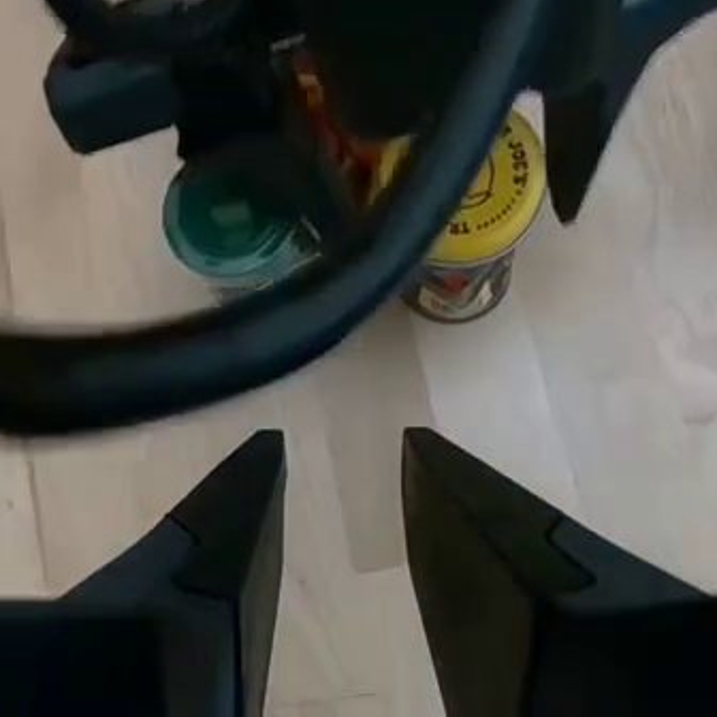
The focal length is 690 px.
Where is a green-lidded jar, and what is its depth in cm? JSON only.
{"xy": [237, 233], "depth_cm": 21.2}
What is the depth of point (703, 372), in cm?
27.3
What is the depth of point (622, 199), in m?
0.29
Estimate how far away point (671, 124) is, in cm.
29.4
